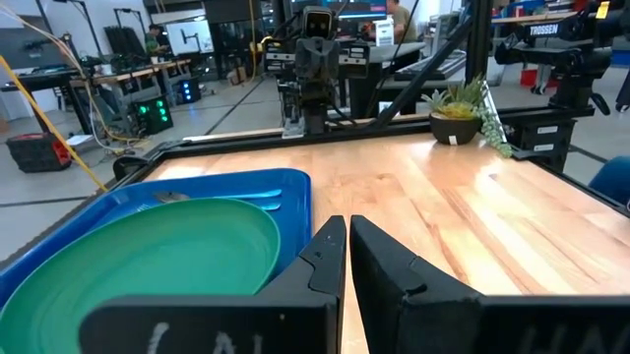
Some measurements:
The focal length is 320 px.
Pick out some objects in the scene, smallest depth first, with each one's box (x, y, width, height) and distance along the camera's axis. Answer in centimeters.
green plate: [0, 199, 281, 155]; 39.6 cm
blue plastic tray: [0, 168, 312, 140]; 46.0 cm
potted succulent plant: [422, 77, 90, 79]; 62.6 cm
computer monitor: [0, 16, 65, 53]; 370.3 cm
black computer tower: [134, 95, 39, 40]; 452.0 cm
computer monitor: [165, 19, 49, 36]; 546.3 cm
black computer tower: [179, 77, 23, 27]; 552.4 cm

